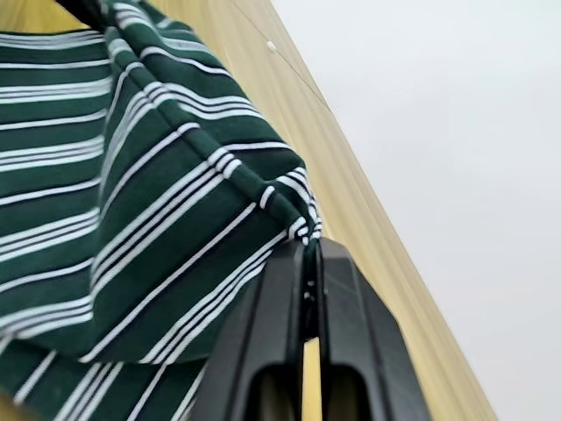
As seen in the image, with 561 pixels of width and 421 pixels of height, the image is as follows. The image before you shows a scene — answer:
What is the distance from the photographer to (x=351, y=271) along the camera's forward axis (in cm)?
7.2

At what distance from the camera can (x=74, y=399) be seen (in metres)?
0.10

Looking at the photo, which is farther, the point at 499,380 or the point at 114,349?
the point at 499,380

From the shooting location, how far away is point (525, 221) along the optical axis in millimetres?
488

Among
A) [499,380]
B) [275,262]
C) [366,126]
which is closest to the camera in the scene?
[275,262]

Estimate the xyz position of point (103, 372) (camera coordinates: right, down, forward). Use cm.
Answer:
(-7.4, 6.1, 11.0)

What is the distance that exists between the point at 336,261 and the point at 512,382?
2.088 ft

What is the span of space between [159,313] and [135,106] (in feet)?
0.32

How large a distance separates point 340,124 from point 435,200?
0.962 feet

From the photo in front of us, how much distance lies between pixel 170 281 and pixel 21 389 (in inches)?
2.55

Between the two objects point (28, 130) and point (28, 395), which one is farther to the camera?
point (28, 130)

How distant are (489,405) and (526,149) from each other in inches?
18.93

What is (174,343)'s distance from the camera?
11.7 cm

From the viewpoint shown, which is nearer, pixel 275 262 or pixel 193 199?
pixel 275 262

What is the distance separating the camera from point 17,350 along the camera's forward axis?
98 mm

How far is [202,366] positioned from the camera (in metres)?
0.12

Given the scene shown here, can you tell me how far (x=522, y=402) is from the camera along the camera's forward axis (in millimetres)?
468

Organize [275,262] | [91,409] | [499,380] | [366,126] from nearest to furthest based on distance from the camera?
[275,262] < [91,409] < [499,380] < [366,126]

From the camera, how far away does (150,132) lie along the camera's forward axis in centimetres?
12.0

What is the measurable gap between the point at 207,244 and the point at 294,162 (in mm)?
62

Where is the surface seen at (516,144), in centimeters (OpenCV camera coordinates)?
(43.8, -15.2, 49.7)

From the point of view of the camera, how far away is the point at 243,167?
0.363 feet

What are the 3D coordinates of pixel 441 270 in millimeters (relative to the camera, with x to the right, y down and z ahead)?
(333, 96, 564)
